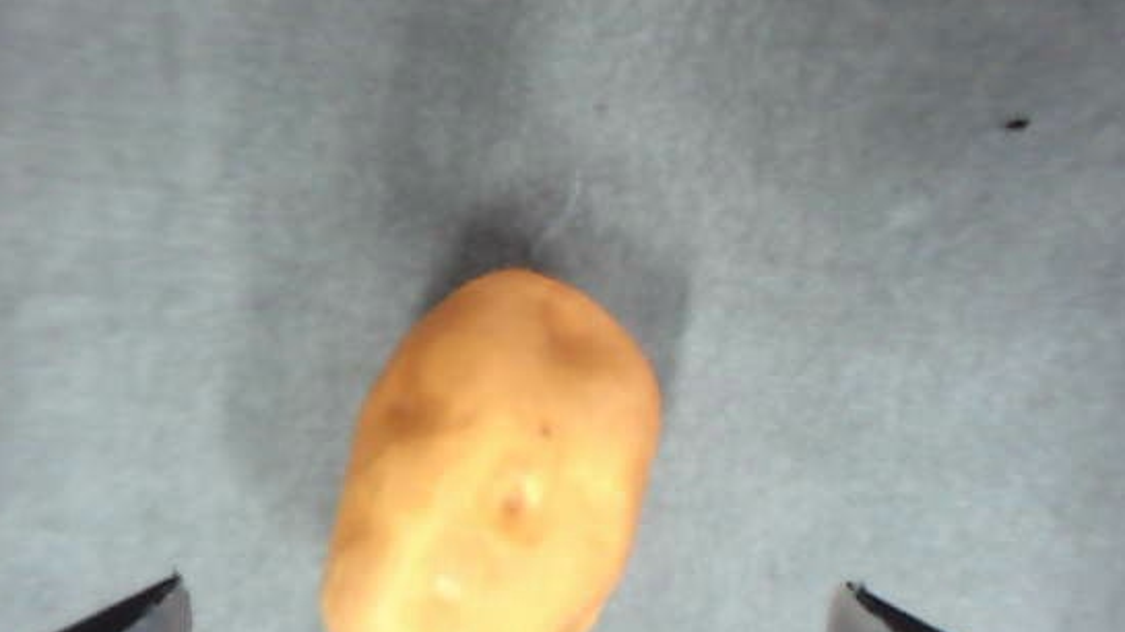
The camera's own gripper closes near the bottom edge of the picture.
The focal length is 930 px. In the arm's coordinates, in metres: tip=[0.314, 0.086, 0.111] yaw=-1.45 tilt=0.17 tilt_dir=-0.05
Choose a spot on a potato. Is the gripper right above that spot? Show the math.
Potato: pixel (492, 486)
Spot straight below the gripper: (518, 511)
Offset right in the image ~ -0.004 m
Offset up in the image ~ 0.005 m
Image right, in the arm's axes = (cos(yaw), sin(yaw)) = (cos(-1.45), sin(-1.45)) = (0.121, -0.993)
Image up, in the arm's axes = (-sin(yaw), cos(yaw)) = (0.993, 0.121)
Move = offset right * image right + offset up * image up = -0.004 * (0.121, -0.993) + 0.005 * (0.993, 0.121) = (0.004, 0.005) m
Goal = tip + move = (0.314, 0.086) + (0.004, 0.005) = (0.318, 0.091) m
Length of the move = sqrt(0.004**2 + 0.005**2) = 0.006 m
Lined up (within 0.02 m)? 0.006 < 0.02, so yes
